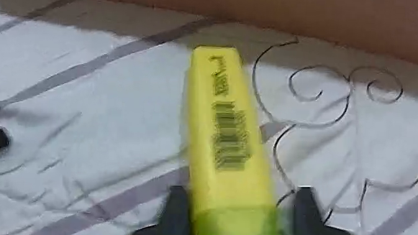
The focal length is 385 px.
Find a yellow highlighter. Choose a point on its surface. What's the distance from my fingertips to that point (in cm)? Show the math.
Where the fingertips would meet: pixel (241, 208), depth ≈ 12.9 cm
Yellow highlighter: pixel (231, 155), depth ≈ 12.0 cm
Forward = object depth - fingertip depth = 12.0 - 12.9 = -0.9 cm
Right of the fingertips ≈ -0.3 cm
Down from the fingertips ≈ -2.0 cm
Total distance = √(forward² + right² + down²) = √((-0.9)² + (-0.3)² + (-2.0)²) = 2.2 cm
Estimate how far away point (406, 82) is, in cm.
15.9
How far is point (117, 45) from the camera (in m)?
0.170
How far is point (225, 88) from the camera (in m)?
0.142
